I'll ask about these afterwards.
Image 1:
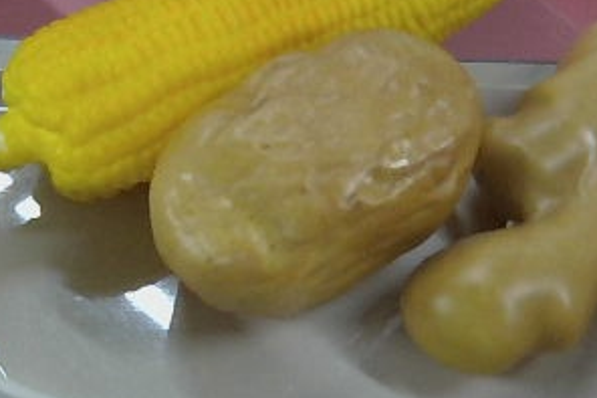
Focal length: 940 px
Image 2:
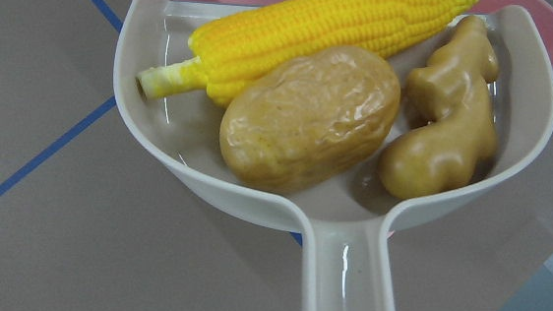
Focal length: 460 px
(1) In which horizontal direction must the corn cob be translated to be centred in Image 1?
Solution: Right.
